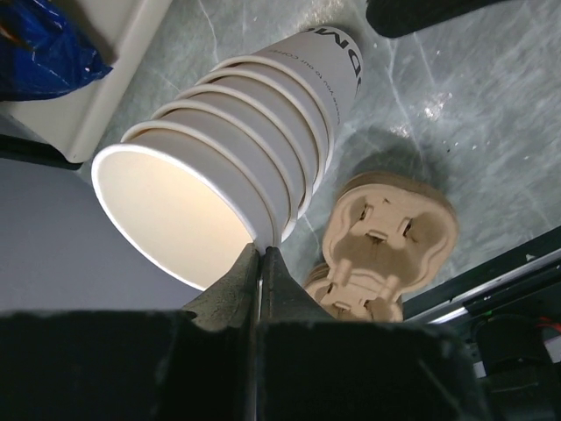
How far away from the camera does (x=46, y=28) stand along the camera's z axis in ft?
0.890

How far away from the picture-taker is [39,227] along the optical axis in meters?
0.400

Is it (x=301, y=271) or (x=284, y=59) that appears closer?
(x=284, y=59)

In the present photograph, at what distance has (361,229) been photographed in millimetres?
345

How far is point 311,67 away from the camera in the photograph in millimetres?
185

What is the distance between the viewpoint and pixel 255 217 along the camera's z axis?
0.131m

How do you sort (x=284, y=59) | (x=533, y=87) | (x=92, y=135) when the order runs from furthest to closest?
(x=92, y=135)
(x=533, y=87)
(x=284, y=59)

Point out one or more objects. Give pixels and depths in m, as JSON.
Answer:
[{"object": "brown moulded cup carrier", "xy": [386, 236], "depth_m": 0.341}]

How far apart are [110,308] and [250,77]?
0.356 metres

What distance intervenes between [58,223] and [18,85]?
0.169 meters

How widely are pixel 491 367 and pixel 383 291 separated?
14.0cm

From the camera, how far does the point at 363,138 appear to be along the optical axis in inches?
12.78

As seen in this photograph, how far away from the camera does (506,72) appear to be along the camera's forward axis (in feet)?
0.884

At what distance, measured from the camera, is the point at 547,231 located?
1.077ft

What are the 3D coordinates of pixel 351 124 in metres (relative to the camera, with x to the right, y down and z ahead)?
(0.067, -0.082, 0.321)

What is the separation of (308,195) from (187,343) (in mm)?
141

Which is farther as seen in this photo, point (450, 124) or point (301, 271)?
point (301, 271)

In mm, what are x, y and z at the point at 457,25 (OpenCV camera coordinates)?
(137, -144, 262)
